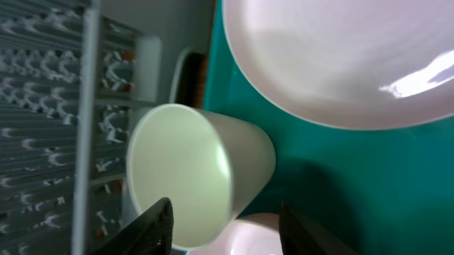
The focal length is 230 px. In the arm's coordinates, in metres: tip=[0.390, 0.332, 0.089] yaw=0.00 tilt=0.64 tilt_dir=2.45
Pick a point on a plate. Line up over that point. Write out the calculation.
Plate: pixel (345, 60)
Spot straight below the gripper: (241, 199)
Gap right in the picture ≈ 0.040 m
Gap up in the picture ≈ 0.076 m
Picture right, in the arm's axes = (cos(yaw), sin(yaw)) = (cos(0.00), sin(0.00)) = (1.000, 0.000)
Picture up, in the arm's axes = (-sin(yaw), cos(yaw)) = (0.000, 1.000)
Move = gap right × picture right + gap up × picture up = 0.040 × (1.000, 0.000) + 0.076 × (0.000, 1.000) = (0.040, 0.076) m
Target = tip + move = (0.390, 0.332) + (0.040, 0.076) = (0.430, 0.408) m
Distance to move = √(0.040² + 0.076²) = 0.086 m
Lined up to begin with (within 0.02 m)? 0.086 ≥ 0.02, so no
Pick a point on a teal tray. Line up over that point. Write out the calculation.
Teal tray: pixel (366, 180)
Spot straight below the gripper: (241, 199)
Gap right in the picture ≈ 0.053 m
Gap up in the picture ≈ -0.003 m
Picture right, in the arm's axes = (cos(yaw), sin(yaw)) = (cos(0.00), sin(0.00)) = (1.000, 0.000)
Picture up, in the arm's axes = (-sin(yaw), cos(yaw)) = (0.000, 1.000)
Move = gap right × picture right + gap up × picture up = 0.053 × (1.000, 0.000) + (-0.003) × (0.000, 1.000) = (0.053, -0.003) m
Target = tip + move = (0.390, 0.332) + (0.053, -0.003) = (0.443, 0.329) m
Distance to move = √(0.053² + (-0.003)²) = 0.053 m
Lined up to begin with (within 0.02 m)? 0.053 ≥ 0.02, so no
